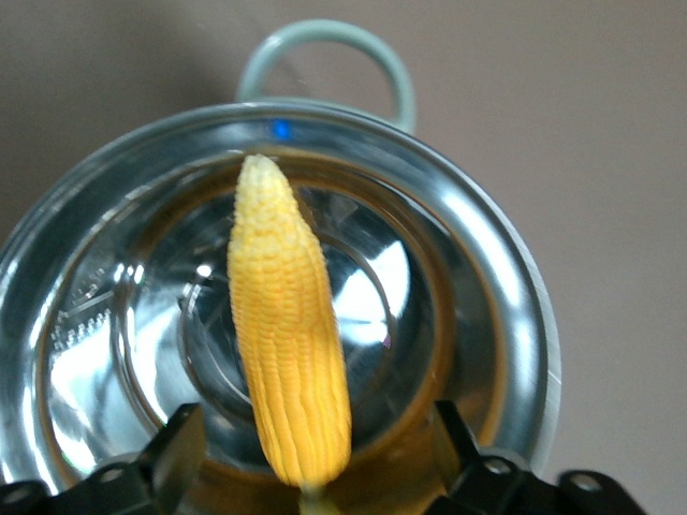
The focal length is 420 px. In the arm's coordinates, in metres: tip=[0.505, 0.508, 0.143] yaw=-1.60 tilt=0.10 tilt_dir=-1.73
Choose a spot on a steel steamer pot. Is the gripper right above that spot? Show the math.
Steel steamer pot: at (118, 335)
Going straight down, the gripper lands at: (317, 395)
Offset right in the image ≈ -0.098 m
Offset up in the image ≈ 0.018 m
Image right, in the arm's axes = (cos(yaw), sin(yaw)) = (cos(-1.60), sin(-1.60)) = (-0.029, -1.000)
Image up, in the arm's axes = (-sin(yaw), cos(yaw)) = (1.000, -0.029)
Move = offset right × image right + offset up × image up = -0.098 × (-0.029, -1.000) + 0.018 × (1.000, -0.029) = (0.021, 0.097) m
Goal = tip + move = (0.505, 0.508) + (0.021, 0.097) = (0.526, 0.605) m
Length of the move = √(0.021² + 0.097²) = 0.099 m
Lined up (within 0.02 m)? 0.099 ≥ 0.02, so no
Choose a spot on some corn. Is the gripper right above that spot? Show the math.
Corn: at (290, 346)
Going straight down, the gripper lands at: (317, 395)
Offset right in the image ≈ -0.011 m
Offset up in the image ≈ 0.024 m
Image right, in the arm's axes = (cos(yaw), sin(yaw)) = (cos(-1.60), sin(-1.60)) = (-0.029, -1.000)
Image up, in the arm's axes = (-sin(yaw), cos(yaw)) = (1.000, -0.029)
Move = offset right × image right + offset up × image up = -0.011 × (-0.029, -1.000) + 0.024 × (1.000, -0.029) = (0.024, 0.010) m
Goal = tip + move = (0.505, 0.508) + (0.024, 0.010) = (0.529, 0.518) m
Length of the move = √(0.024² + 0.010²) = 0.026 m
Lined up (within 0.02 m)? 0.026 ≥ 0.02, so no
